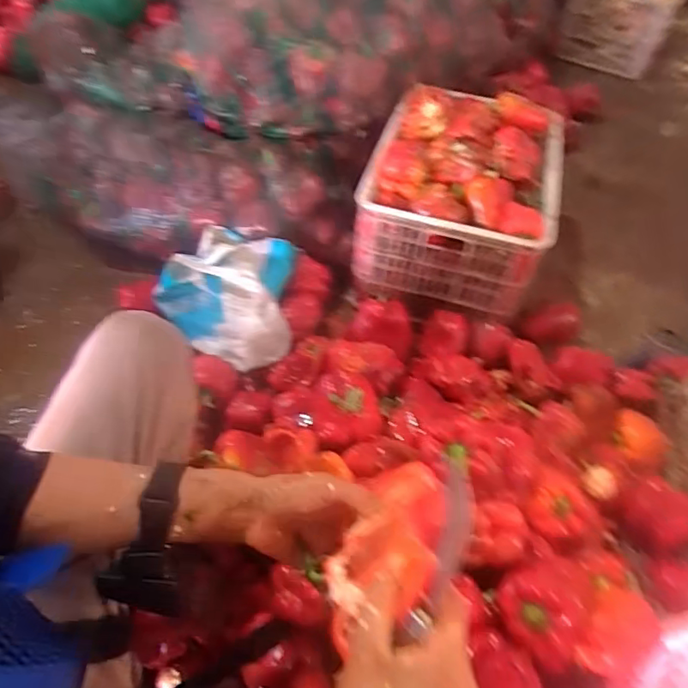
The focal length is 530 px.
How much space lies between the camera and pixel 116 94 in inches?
51.43

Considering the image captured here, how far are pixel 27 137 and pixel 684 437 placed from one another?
168.6 centimetres

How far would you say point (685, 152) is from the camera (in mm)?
1639

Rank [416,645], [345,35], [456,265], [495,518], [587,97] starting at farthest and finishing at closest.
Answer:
1. [587,97]
2. [345,35]
3. [456,265]
4. [495,518]
5. [416,645]

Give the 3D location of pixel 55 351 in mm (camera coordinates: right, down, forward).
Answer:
(-591, 15, 1095)

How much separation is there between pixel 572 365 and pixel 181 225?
0.831 meters

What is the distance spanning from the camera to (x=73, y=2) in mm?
1731

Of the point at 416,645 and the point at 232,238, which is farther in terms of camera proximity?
the point at 232,238

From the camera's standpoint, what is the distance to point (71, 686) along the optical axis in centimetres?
29.5

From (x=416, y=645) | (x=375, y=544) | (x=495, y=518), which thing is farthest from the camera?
(x=495, y=518)

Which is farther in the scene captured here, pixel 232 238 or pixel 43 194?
pixel 43 194

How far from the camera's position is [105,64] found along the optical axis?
1.340 m

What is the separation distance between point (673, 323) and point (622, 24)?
51.54 inches

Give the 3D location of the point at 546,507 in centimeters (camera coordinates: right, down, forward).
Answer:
(27.1, 21.8, 71.4)

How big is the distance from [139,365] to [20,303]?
77.8cm

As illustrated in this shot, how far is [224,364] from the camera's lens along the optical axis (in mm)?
967

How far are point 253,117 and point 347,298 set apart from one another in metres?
0.435

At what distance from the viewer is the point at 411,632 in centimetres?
30.1

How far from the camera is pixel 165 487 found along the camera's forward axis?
41.0 cm

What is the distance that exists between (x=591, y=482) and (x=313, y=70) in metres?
0.927

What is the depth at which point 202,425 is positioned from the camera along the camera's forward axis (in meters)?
0.916

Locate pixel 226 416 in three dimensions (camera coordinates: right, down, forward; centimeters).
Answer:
(-19.7, 12.2, 89.8)
